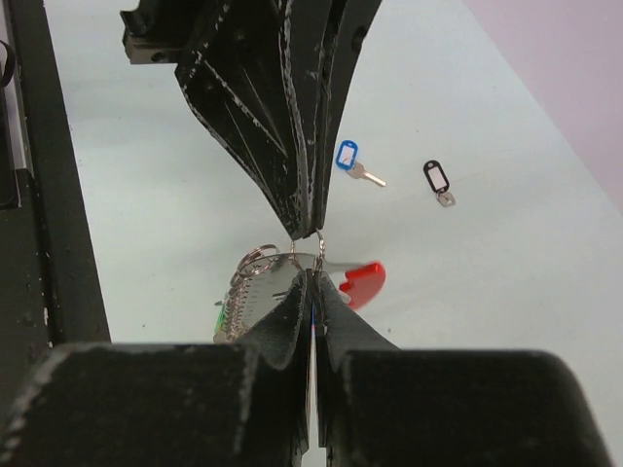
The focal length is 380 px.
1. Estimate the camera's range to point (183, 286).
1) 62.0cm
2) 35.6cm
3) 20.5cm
2
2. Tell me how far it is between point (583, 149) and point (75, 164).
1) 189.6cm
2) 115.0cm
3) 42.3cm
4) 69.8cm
4
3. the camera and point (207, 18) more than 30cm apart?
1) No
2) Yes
1
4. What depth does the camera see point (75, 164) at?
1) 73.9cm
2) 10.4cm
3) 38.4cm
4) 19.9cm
3
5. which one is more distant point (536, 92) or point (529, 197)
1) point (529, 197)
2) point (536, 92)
2
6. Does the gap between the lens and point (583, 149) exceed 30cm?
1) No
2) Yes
2
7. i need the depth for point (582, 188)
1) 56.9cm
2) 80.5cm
1
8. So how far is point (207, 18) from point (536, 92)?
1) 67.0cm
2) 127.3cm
1
